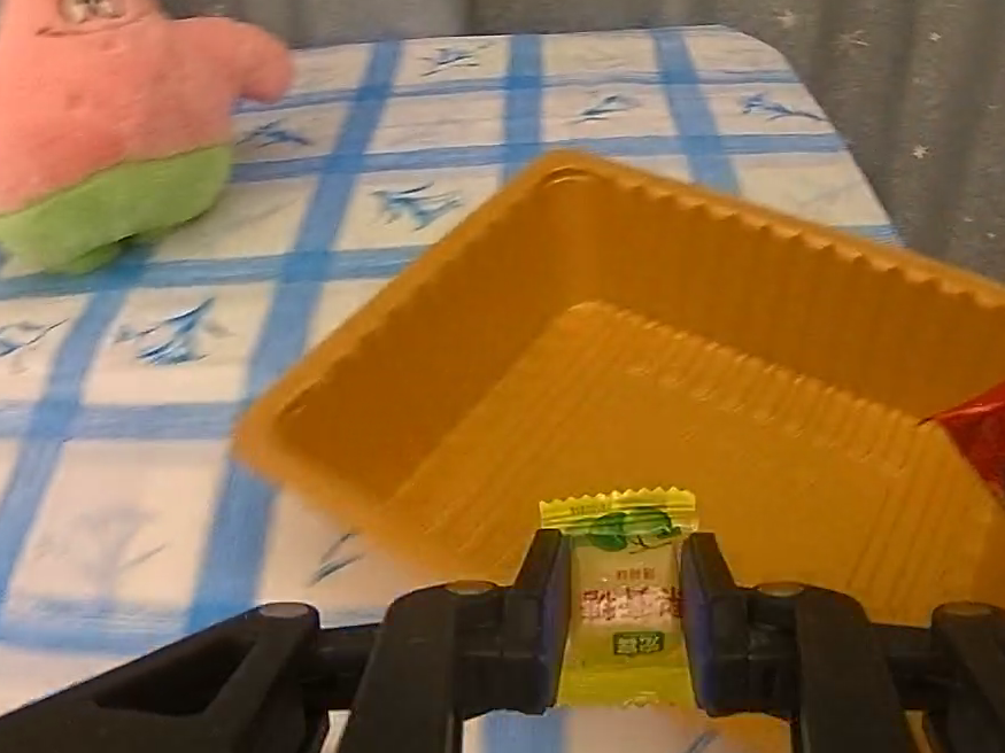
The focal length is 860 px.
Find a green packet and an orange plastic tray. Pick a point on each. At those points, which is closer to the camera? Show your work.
Green packet: pixel (628, 654), depth ≈ 13.8 cm
Orange plastic tray: pixel (609, 327), depth ≈ 40.1 cm
Compare the depths: 13.8 < 40.1
Closer to the camera: green packet
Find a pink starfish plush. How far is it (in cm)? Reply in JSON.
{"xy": [86, 136], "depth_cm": 36.4}
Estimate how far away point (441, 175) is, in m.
0.511
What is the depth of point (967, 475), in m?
0.334
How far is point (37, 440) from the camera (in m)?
0.336
